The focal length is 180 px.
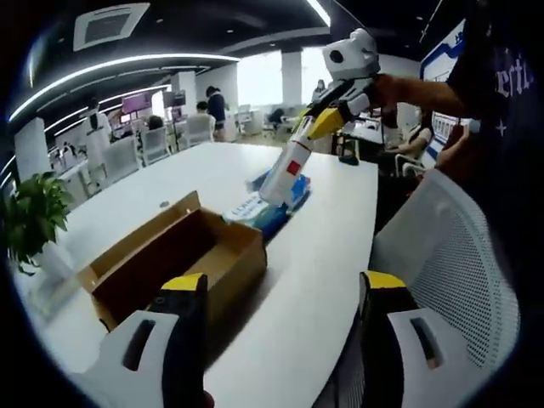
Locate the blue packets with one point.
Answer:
(268, 208)

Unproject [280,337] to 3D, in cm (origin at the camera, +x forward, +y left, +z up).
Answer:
(20.1, -0.2, -20.2)

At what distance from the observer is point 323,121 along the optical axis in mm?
193

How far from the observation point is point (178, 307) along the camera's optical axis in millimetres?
65

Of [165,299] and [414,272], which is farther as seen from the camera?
[414,272]

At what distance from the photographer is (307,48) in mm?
3866

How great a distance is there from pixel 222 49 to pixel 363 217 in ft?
19.902

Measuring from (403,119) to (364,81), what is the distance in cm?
474.2

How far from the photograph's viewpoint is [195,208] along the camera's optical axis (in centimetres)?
36.0

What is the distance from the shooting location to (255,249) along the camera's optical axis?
0.261 meters

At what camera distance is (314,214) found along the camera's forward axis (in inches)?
18.06

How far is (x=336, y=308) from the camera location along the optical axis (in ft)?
0.776

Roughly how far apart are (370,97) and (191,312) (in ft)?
0.933

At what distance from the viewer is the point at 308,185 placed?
544mm

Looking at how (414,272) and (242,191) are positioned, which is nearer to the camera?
(414,272)

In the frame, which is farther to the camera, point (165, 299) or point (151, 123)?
point (151, 123)

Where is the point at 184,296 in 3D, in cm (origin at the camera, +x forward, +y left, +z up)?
(7.5, 5.1, -5.3)

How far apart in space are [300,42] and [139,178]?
5.461 meters
